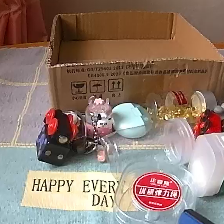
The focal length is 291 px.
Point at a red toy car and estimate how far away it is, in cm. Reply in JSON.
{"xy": [209, 123], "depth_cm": 30.2}
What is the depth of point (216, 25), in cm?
100.1
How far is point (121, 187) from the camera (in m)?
0.304
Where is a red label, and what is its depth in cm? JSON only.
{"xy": [152, 205], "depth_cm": 23.8}
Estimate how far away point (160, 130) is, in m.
0.372
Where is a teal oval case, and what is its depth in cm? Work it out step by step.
Position in the image: (129, 120)
Edge pixels: (114, 123), (150, 118)
Span in pixels = sqrt((150 - 114)^2 + (123 - 118)^2) = 36 px
Physical span ≈ 4.7 cm
Distance from the camera = focal length * physical span / span in pixels = 291 * 4.7 / 36 = 38.0 cm
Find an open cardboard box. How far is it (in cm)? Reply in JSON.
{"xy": [137, 72], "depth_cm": 36.1}
